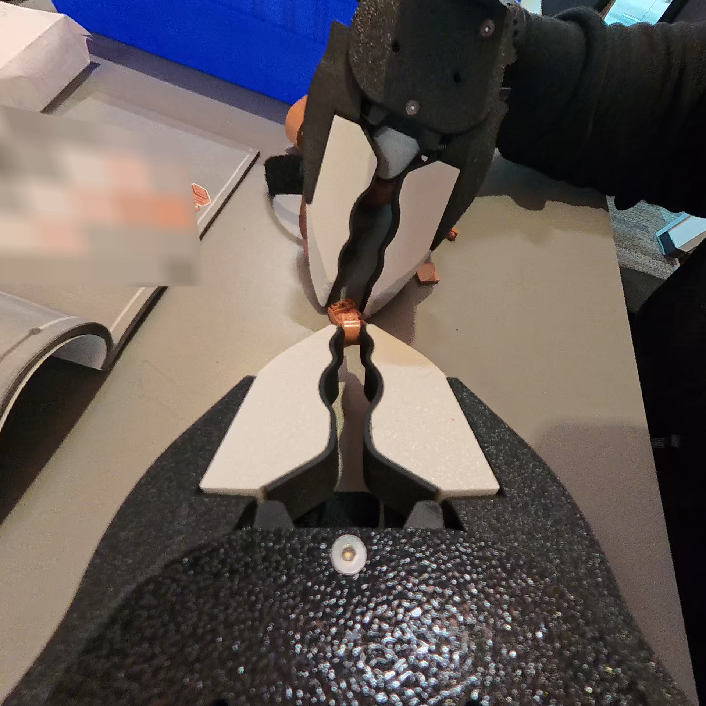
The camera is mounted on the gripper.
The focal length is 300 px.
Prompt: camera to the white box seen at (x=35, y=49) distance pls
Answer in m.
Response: approx. 0.192 metres

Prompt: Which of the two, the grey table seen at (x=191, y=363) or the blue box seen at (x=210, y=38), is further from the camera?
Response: the blue box

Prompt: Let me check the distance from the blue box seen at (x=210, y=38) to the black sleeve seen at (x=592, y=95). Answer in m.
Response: approx. 0.304 metres

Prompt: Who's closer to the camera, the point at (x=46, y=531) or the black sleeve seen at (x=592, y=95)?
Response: the point at (x=46, y=531)

